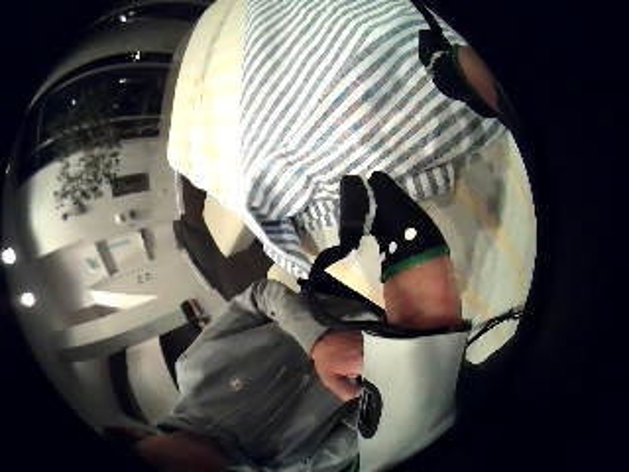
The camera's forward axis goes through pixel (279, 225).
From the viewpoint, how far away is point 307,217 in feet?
0.563

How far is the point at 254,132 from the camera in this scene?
15.2 cm

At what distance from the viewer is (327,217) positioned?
0.517ft

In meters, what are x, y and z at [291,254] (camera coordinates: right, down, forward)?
(0.011, 0.024, 0.126)

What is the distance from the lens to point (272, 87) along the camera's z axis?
0.118 metres

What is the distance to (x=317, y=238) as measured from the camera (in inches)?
6.85

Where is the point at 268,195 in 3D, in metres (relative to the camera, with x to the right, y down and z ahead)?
(-0.009, -0.026, 0.131)

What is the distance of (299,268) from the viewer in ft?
0.494

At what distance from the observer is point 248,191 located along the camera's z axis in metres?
0.121

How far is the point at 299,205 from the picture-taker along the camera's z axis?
13.4 cm

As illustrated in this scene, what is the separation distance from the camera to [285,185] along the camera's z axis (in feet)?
0.413

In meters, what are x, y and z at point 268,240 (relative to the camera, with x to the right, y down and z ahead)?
(-0.009, 0.012, 0.124)
